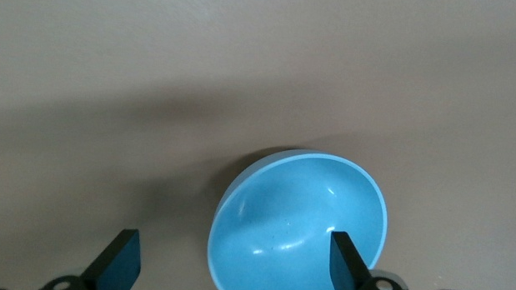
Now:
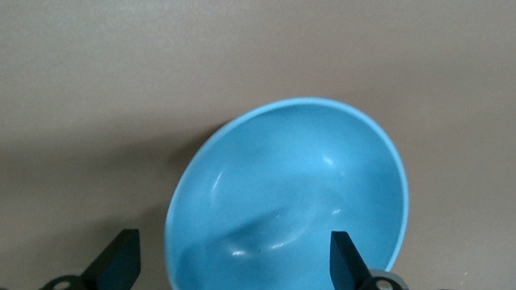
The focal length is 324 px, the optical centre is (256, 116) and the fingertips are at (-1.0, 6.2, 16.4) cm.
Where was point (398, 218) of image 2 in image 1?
[379, 236]
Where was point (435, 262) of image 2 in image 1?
[412, 266]
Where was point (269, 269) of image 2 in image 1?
[279, 264]
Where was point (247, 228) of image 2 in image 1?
[263, 232]
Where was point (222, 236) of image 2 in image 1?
[245, 236]
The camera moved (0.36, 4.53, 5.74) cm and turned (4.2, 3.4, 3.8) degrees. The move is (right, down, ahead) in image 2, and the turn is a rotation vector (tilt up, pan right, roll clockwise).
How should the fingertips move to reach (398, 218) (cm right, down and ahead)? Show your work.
Same point in image 1: (379, 236)
Lens distortion: small
Corrected for the turn = (379, 236) rotated by (-4.2, -3.4, -3.8) degrees = (369, 253)
Disparity in y = 253 − 218 = 35 px
Pixels from centre = 253 − 116 = 137 px
Depth = (focal length × move down − pixels from centre × move ahead) ÷ disparity = (324 × 4.53 − 137 × 5.74) ÷ 35 = (1467.72 − 786.38) ÷ 35 = 681.34 ÷ 35 = 19.5 cm
Right of the camera = (x − centre x) × depth ÷ focal length = (398 − 256) × 19.5 ÷ 324 = 8.5 cm
Down from the camera = (y − centre y) × depth ÷ focal length = (218 − 116) × 19.5 ÷ 324 = 6.1 cm
From the fingertips = (right, down, depth) − fingertips = (8.5, 6.1, 19.5) − (-1.0, 6.2, 16.4) = (9.5, -0.1, 3.1) cm
Between the fingers? no
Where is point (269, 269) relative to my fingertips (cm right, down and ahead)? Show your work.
Same point in image 1: (279, 264)
Lens distortion: small
Corrected for the turn = (279, 264) rotated by (-4.2, -3.4, -3.8) degrees = (271, 292)
Disparity in y = 292 − 269 = 23 px
Pixels from centre = 292 − 116 = 176 px
Depth = (focal length × move down − pixels from centre × move ahead) ÷ disparity = (324 × 4.53 − 176 × 5.74) ÷ 23 = (1467.72 − 1010.24) ÷ 23 = 457.48 ÷ 23 = 19.9 cm
Right of the camera = (x − centre x) × depth ÷ focal length = (269 − 256) × 19.9 ÷ 324 = 0.8 cm
Down from the camera = (y − centre y) × depth ÷ focal length = (269 − 116) × 19.9 ÷ 324 = 9.4 cm
From the fingertips = (right, down, depth) − fingertips = (0.8, 9.4, 19.9) − (-1.0, 6.2, 16.4) = (1.8, 3.2, 3.5) cm
Between the fingers? no
